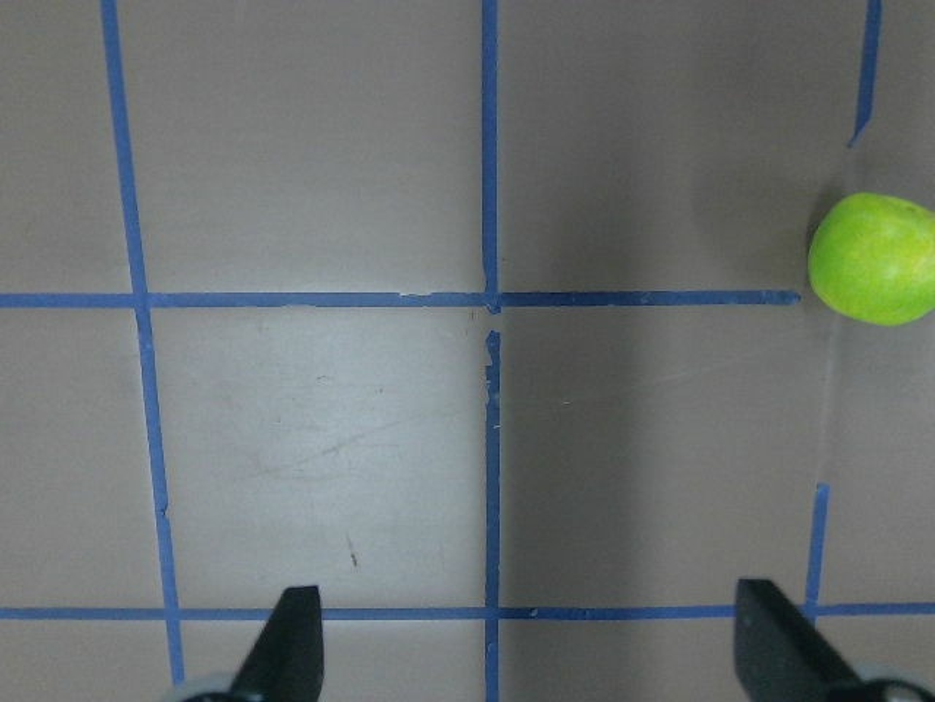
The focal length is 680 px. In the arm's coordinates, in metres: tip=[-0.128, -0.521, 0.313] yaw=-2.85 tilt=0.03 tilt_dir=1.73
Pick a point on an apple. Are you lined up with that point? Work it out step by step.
Apple: at (871, 255)
Where the gripper would land: (494, 370)
Gap right in the picture ≈ 0.224 m
Gap up in the picture ≈ 0.074 m
Picture right, in the arm's axes = (cos(yaw), sin(yaw)) = (cos(-2.85), sin(-2.85)) = (-0.958, -0.287)
Picture up, in the arm's axes = (-sin(yaw), cos(yaw)) = (0.287, -0.958)
Move = gap right × picture right + gap up × picture up = 0.224 × (-0.958, -0.287) + 0.074 × (0.287, -0.958) = (-0.193, -0.135) m
Goal = tip + move = (-0.128, -0.521) + (-0.193, -0.135) = (-0.321, -0.656) m
Distance to move = √((-0.193)² + (-0.135)²) = 0.236 m
Lined up (within 0.02 m)? 0.236 ≥ 0.02, so no
